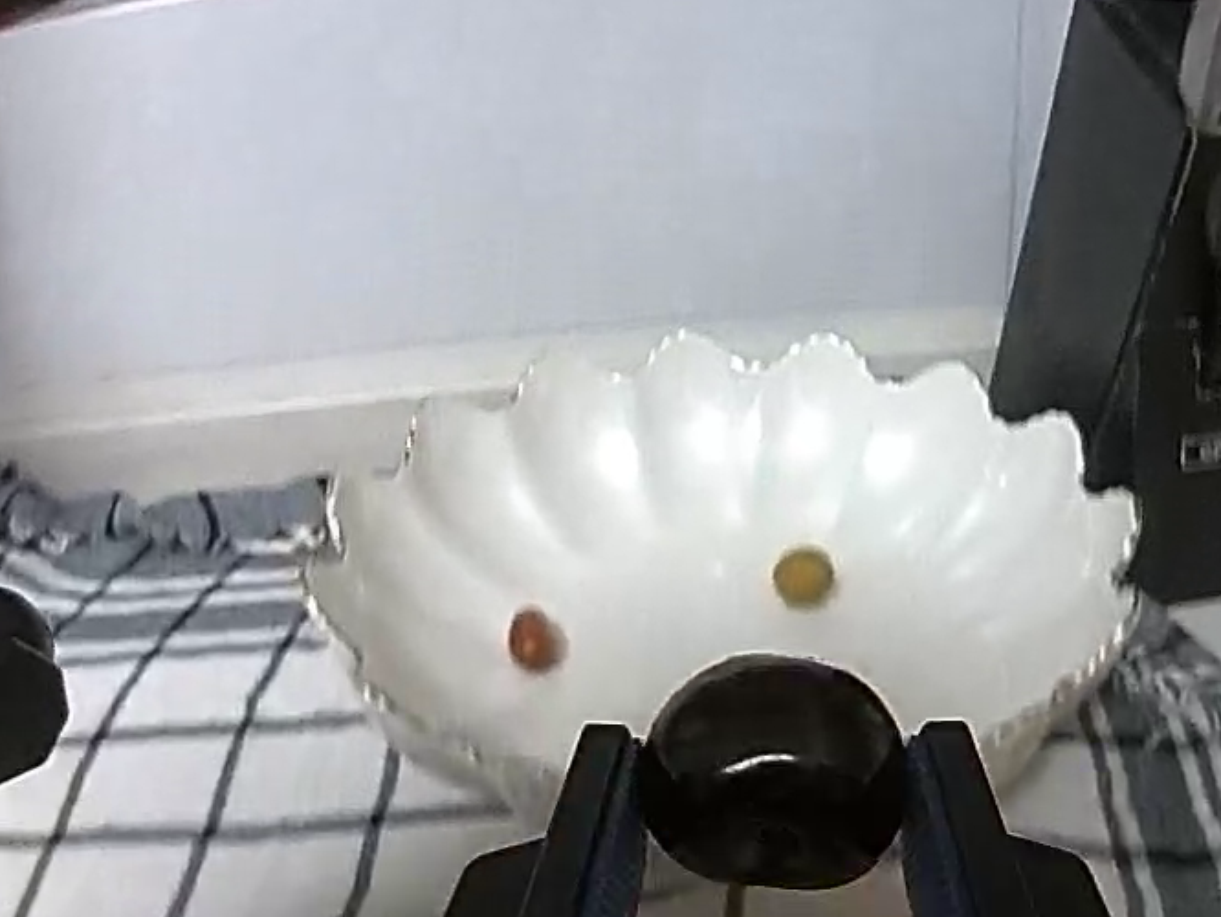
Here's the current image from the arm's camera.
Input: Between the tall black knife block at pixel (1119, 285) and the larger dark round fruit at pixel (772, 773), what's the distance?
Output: 32.4 cm.
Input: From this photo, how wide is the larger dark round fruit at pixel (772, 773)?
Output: 2.8 cm.
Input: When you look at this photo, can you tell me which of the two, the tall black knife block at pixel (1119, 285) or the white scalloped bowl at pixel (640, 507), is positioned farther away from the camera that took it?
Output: The white scalloped bowl.
